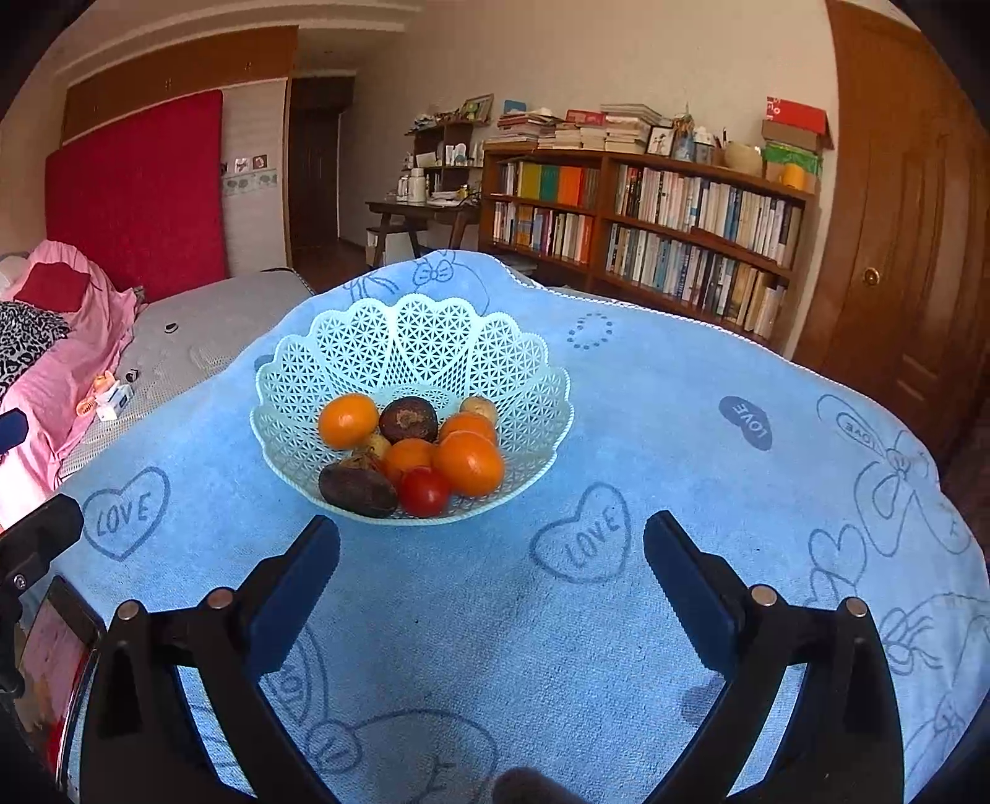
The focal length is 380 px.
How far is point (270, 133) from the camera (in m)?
2.324
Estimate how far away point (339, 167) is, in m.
4.433
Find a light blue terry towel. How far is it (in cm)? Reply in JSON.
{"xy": [650, 396], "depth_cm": 34.5}
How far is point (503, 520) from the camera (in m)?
0.227
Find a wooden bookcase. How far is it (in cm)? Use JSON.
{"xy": [669, 228], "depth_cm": 118.0}
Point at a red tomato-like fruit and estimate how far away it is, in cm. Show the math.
Pixel: (424, 491)
Edge pixels: (424, 467), (424, 517)
Span in pixels = 517 − 467 = 50 px
Physical span ≈ 2.7 cm
Depth = focal length × physical span ÷ span in pixels = 380 × 2.7 ÷ 50 = 20.5 cm
